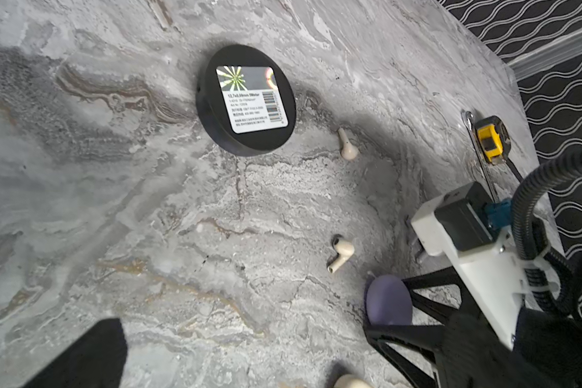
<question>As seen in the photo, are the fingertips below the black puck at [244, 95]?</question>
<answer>yes</answer>
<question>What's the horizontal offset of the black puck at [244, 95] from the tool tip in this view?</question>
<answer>left: 3.4 centimeters</answer>
